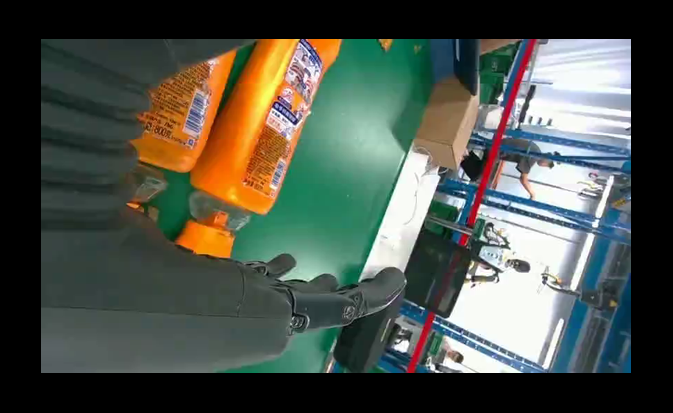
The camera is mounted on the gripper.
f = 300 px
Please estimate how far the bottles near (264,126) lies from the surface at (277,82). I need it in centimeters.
4
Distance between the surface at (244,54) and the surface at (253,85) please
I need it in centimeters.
5
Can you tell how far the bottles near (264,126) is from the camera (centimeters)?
28
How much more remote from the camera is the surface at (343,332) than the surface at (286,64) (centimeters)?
56
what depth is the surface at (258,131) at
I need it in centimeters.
28
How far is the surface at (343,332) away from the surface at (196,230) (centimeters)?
66
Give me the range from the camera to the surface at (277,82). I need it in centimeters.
28
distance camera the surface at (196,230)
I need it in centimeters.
29
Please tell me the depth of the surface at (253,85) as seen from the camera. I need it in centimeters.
28
